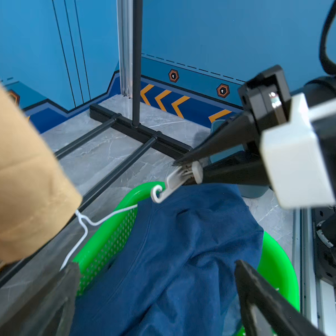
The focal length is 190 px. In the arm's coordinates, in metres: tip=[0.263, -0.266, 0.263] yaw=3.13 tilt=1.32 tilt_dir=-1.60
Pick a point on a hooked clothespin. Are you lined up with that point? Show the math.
Hooked clothespin: pixel (176, 180)
Where the gripper would land if it went straight down: (147, 332)
Gap right in the image ≈ 0.019 m
Gap up in the image ≈ 0.083 m
Image right, in the arm's axes = (cos(yaw), sin(yaw)) = (cos(3.13), sin(3.13)) = (-1.000, 0.012)
Image up, in the arm's axes = (-sin(yaw), cos(yaw)) = (-0.012, -1.000)
Move = gap right × image right + gap up × image up = 0.019 × (-1.000, 0.012) + 0.083 × (-0.012, -1.000) = (-0.020, -0.083) m
Goal = tip + move = (0.263, -0.266) + (-0.020, -0.083) = (0.243, -0.349) m
Length of the move = √((-0.020)² + (-0.083)²) = 0.085 m
Lined up (within 0.02 m)? 0.085 ≥ 0.02, so no
